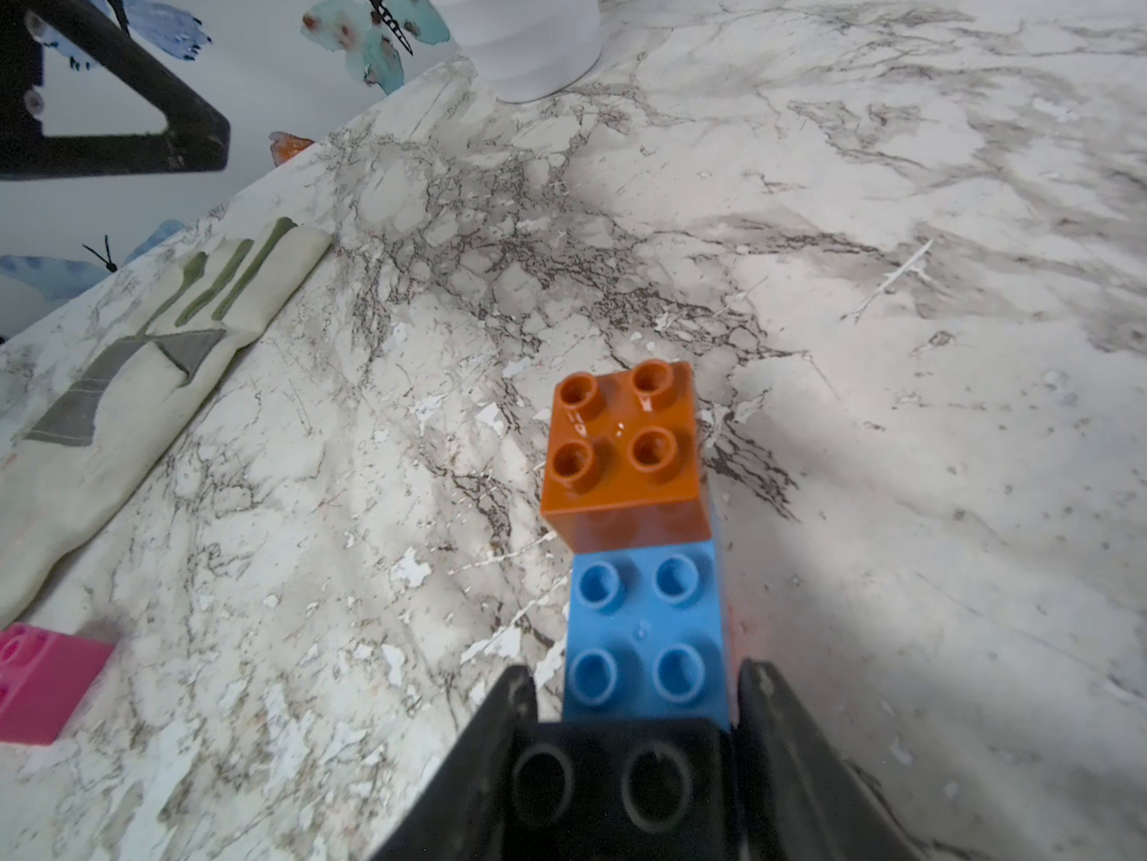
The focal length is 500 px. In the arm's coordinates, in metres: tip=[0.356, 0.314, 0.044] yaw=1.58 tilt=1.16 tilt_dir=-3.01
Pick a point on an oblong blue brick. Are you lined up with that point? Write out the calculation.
Oblong blue brick: at (642, 626)
Spot straight below the gripper: (630, 697)
Gap right in the picture ≈ 0.007 m
Gap up in the picture ≈ 0.008 m
Picture right, in the arm's axes = (cos(yaw), sin(yaw)) = (cos(1.58), sin(1.58)) = (-0.009, 1.000)
Picture up, in the arm's axes = (-sin(yaw), cos(yaw)) = (-1.000, -0.009)
Move = gap right * picture right + gap up * picture up = 0.007 * (-0.009, 1.000) + 0.008 * (-1.000, -0.009) = (-0.008, 0.007) m
New position = tip + move = (0.356, 0.314) + (-0.008, 0.007) = (0.348, 0.321) m
Distance to move = sqrt((-0.008)^2 + 0.007^2) = 0.011 m
Lined up (within 0.02 m)? 0.011 < 0.02, so yes
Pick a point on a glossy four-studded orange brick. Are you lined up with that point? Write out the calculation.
Glossy four-studded orange brick: at (623, 447)
Spot straight below the gripper: (630, 697)
Gap right in the picture ≈ 0.007 m
Gap up in the picture ≈ 0.032 m
Picture right, in the arm's axes = (cos(yaw), sin(yaw)) = (cos(1.58), sin(1.58)) = (-0.009, 1.000)
Picture up, in the arm's axes = (-sin(yaw), cos(yaw)) = (-1.000, -0.009)
Move = gap right * picture right + gap up * picture up = 0.007 * (-0.009, 1.000) + 0.032 * (-1.000, -0.009) = (-0.032, 0.007) m
New position = tip + move = (0.356, 0.314) + (-0.032, 0.007) = (0.324, 0.321) m
Distance to move = sqrt((-0.032)^2 + 0.007^2) = 0.033 m
Lined up (within 0.02 m)? 0.033 >= 0.02, so no
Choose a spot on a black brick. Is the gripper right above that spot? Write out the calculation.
Black brick: at (620, 781)
Spot straight below the gripper: (630, 697)
Gap right in the picture ≈ 0.005 m (as if seen from straight overhead; perspective puts the point's pixel left of the landing spot)
Gap up in the picture ≈ -0.014 m
Picture right, in the arm's axes = (cos(yaw), sin(yaw)) = (cos(1.58), sin(1.58)) = (-0.009, 1.000)
Picture up, in the arm's axes = (-sin(yaw), cos(yaw)) = (-1.000, -0.009)
Move = gap right * picture right + gap up * picture up = 0.005 * (-0.009, 1.000) + (-0.014) * (-1.000, -0.009) = (0.014, 0.005) m
New position = tip + move = (0.356, 0.314) + (0.014, 0.005) = (0.370, 0.319) m
Distance to move = sqrt(0.014^2 + 0.005^2) = 0.015 m
Lined up (within 0.02 m)? 0.015 < 0.02, so yes
